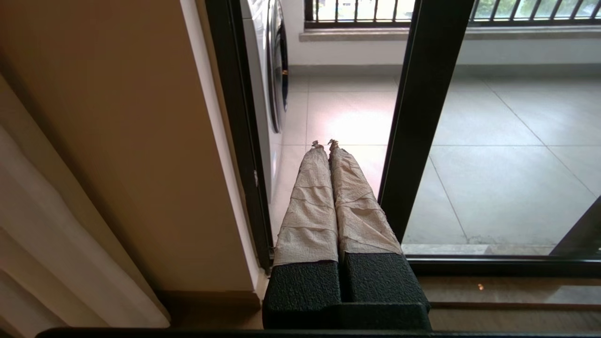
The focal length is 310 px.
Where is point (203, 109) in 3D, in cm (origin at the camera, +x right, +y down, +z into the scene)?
(-19.0, -12.4, 59.6)

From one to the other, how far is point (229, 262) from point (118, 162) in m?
0.467

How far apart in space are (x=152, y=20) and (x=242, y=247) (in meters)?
0.652

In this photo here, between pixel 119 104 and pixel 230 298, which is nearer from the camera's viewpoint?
pixel 119 104

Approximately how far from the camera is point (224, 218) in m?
0.845

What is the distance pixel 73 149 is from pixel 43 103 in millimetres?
133

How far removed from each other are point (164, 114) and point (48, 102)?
0.900 ft

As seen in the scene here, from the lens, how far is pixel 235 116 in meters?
0.716

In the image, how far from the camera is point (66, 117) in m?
0.681

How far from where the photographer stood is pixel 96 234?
93.4cm

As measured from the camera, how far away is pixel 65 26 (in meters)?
0.523

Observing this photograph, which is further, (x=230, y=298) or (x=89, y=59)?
(x=230, y=298)

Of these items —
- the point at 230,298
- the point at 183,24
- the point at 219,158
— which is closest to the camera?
the point at 183,24

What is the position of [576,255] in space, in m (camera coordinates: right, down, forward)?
(0.962, 0.287, 1.058)

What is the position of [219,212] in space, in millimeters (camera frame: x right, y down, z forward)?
(-221, 107, 830)

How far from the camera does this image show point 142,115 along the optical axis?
0.634m

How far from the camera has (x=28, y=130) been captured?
0.676m

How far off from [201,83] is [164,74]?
0.070m

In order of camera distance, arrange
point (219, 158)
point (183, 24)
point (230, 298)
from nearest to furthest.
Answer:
point (183, 24)
point (219, 158)
point (230, 298)

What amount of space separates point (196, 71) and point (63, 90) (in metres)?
0.319

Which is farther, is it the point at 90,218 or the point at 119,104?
the point at 90,218

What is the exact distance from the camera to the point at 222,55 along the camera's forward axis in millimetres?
612

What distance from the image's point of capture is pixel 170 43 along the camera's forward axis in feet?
1.676
